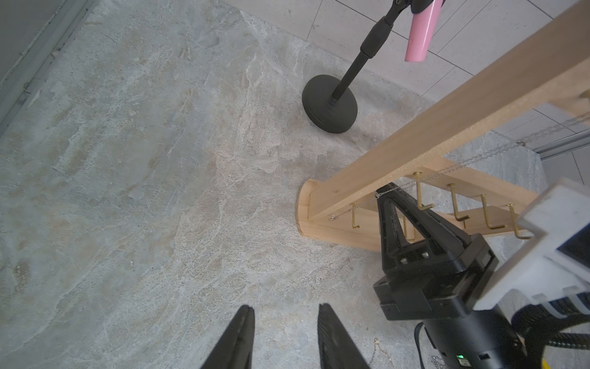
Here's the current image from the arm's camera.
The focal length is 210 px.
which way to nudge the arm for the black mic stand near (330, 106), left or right Right, I think.
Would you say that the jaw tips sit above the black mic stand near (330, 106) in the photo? No.
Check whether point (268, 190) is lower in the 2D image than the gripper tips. No.
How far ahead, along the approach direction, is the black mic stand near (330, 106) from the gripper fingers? 0.339 metres forward.
